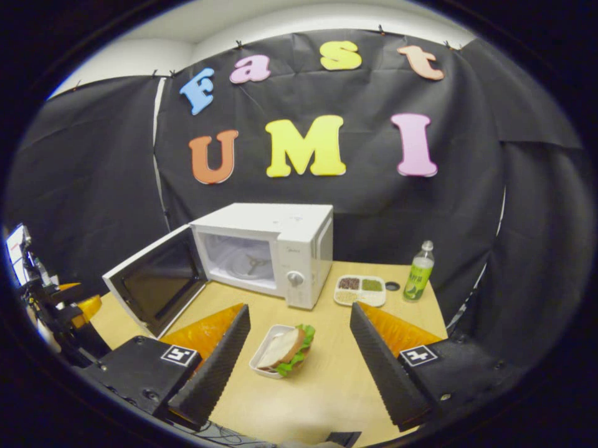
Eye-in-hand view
Q: I want to know how far the point at (x=166, y=267) is from the camera. Use a full sentence.
A: From where the picture was taken, the point at (x=166, y=267) is about 47.3 cm away.
Q: What is the distance between the camera and the point at (x=356, y=164)? Use a full sentence.
A: Judging by eye, the point at (x=356, y=164) is 76.5 cm from the camera.
Q: how far is the point at (x=421, y=163) from the point at (x=238, y=278) in real life
Use a full sentence.
A: The estimated distance from the point at (x=421, y=163) to the point at (x=238, y=278) is 84.7 cm.
Q: Is it more than 120 cm from the camera to the point at (x=421, y=163)? Reply YES or NO.
A: NO
Q: Along the viewing direction, how far away is the point at (x=238, y=278)? Use a full sentence.
A: From the lens, the point at (x=238, y=278) is about 62.7 cm away.
Q: Given 4 cm, is the point at (x=377, y=356) nearer the camera than that? Reply YES or NO.
A: NO
Q: In this picture, how far from the camera is the point at (x=420, y=183)? Use a full sentence.
A: The photo places the point at (x=420, y=183) at a depth of 68.9 cm.
Q: Tell me the distance from the viewpoint to the point at (x=198, y=296). Use a full sentence.
A: Along the camera's viewing axis, the point at (x=198, y=296) is 57.9 cm out.
